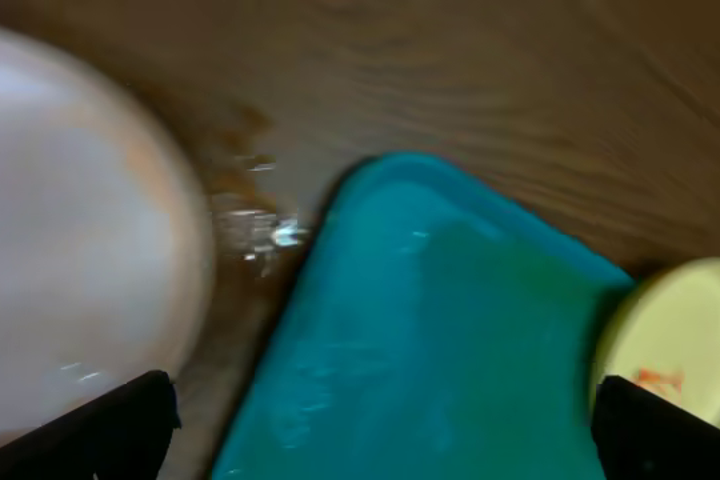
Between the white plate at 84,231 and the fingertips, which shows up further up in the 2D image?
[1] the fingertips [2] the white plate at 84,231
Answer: 2
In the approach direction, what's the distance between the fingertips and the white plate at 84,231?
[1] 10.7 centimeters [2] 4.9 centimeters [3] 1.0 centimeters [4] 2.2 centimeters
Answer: 1
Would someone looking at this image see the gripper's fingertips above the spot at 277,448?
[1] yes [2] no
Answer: 1
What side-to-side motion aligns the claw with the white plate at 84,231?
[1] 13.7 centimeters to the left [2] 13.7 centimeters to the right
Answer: 1
